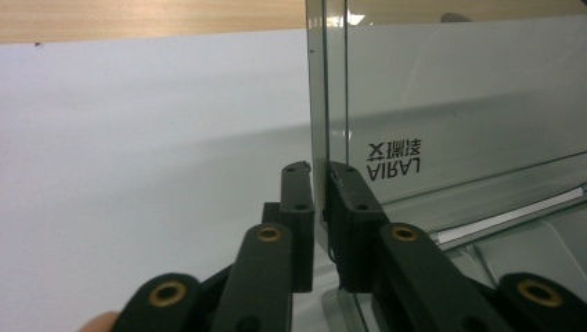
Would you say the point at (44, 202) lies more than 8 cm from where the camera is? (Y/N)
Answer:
Y.
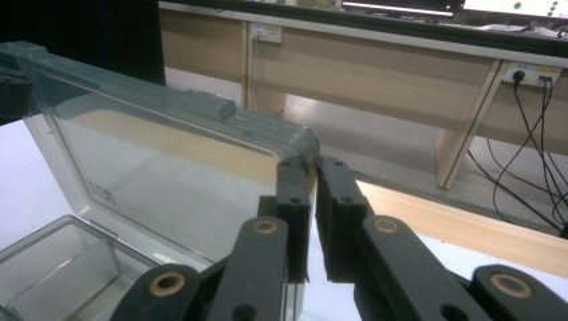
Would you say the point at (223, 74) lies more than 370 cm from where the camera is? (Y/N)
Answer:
N.
